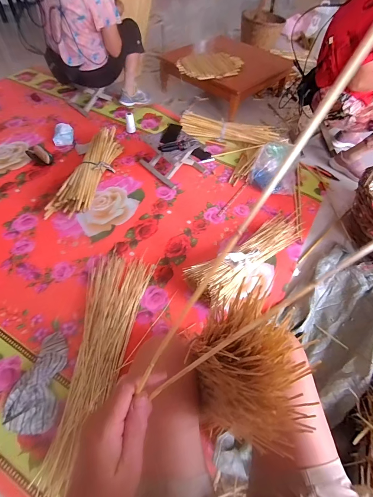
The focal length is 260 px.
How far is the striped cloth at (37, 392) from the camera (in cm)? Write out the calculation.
Edges: (50, 334), (31, 436)
Actual size ≈ 31.3 cm
Apparent size = √((50 − 31)² + (436 − 334)²) = 104 px
Distance from the camera = focal length × actual size / apparent size = 260 × 31.3 / 104 = 78.2 cm
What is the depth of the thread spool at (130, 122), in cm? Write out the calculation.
Edges: (130, 111), (131, 134)
Actual size ≈ 13.6 cm
Apparent size = √((131 − 130)² + (134 − 111)²) = 23 px
Distance from the camera = focal length × actual size / apparent size = 260 × 13.6 / 23 = 153.7 cm
